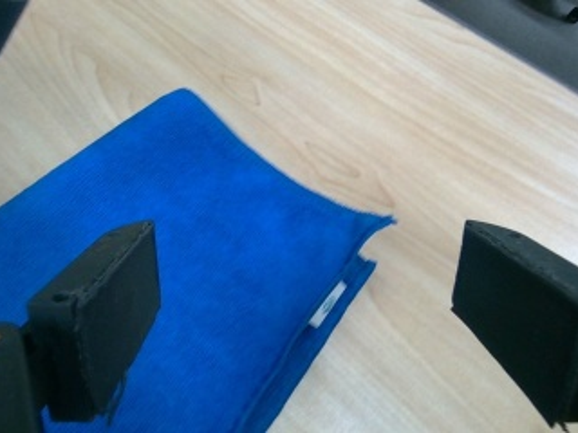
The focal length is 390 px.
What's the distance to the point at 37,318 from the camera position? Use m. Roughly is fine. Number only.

0.06

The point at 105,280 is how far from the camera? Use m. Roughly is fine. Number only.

0.07

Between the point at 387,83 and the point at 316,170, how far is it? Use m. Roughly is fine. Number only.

0.09

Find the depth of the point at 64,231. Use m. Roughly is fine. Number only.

0.17

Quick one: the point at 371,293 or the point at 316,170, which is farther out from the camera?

point at 316,170

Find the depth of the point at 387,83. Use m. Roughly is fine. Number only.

0.27

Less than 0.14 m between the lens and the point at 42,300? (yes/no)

yes

